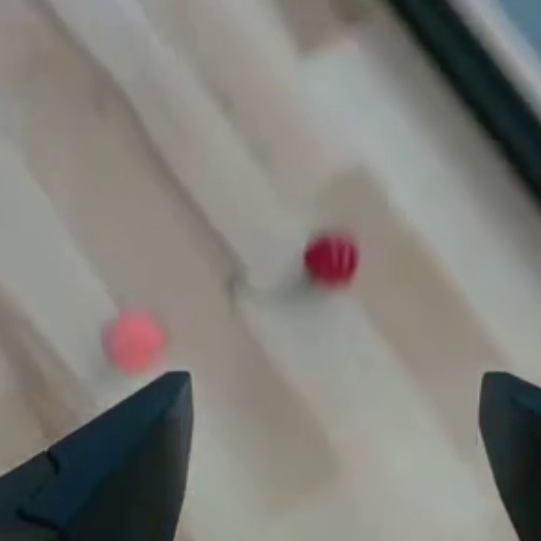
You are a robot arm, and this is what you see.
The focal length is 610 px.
[INFO] gripper opening for the red cherry at column 332, row 252 (inches): 0.9
[INFO] the red cherry at column 332, row 252 depth (inches): 10.5
